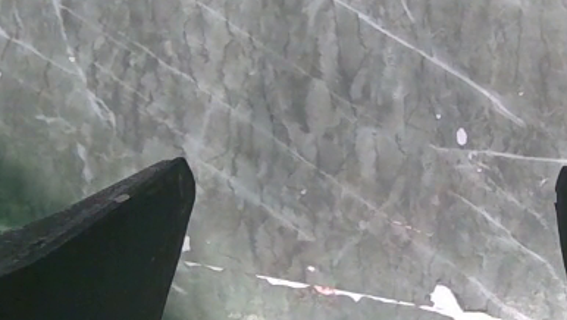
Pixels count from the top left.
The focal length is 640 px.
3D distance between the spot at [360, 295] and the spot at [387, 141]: 0.075 m
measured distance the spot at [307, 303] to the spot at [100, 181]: 0.114 m
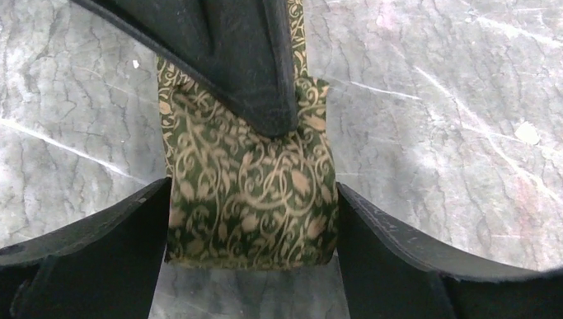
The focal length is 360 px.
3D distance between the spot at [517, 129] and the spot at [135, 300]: 0.169 m
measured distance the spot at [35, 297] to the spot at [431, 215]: 0.143 m
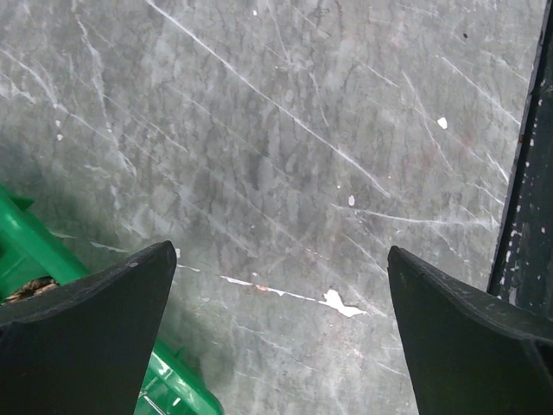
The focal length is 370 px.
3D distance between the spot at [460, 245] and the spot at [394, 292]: 0.202 m
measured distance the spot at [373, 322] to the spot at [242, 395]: 0.116 m
